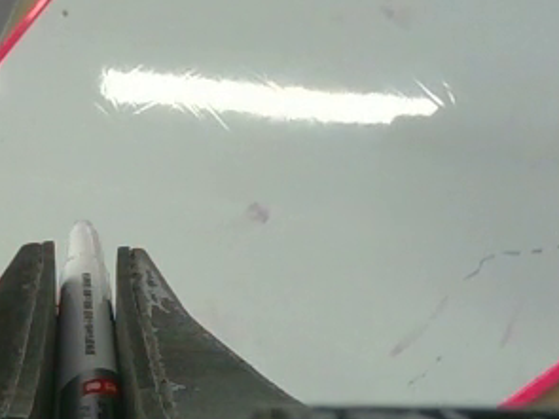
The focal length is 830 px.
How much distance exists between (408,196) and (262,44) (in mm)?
96

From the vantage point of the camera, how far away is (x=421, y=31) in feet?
1.24

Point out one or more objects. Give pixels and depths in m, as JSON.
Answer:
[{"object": "white marker", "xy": [86, 313], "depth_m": 0.108}]

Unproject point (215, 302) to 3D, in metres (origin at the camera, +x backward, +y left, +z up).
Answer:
(-0.419, 0.034, -0.046)

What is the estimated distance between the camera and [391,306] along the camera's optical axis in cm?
39.9

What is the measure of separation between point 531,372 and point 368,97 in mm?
136

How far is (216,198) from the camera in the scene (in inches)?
16.19

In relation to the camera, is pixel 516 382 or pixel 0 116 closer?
pixel 516 382

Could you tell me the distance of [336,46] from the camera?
38.6cm

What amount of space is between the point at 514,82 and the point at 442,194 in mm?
56

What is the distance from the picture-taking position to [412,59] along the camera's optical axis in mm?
379

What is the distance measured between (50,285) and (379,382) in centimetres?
30.7

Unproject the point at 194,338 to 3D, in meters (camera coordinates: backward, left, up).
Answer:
(-0.100, 0.010, -0.015)

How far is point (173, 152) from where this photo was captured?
0.41 m

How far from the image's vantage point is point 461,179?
0.38 m

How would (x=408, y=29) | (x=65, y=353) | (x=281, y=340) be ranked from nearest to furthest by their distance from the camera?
(x=65, y=353), (x=408, y=29), (x=281, y=340)

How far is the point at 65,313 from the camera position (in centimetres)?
10.8
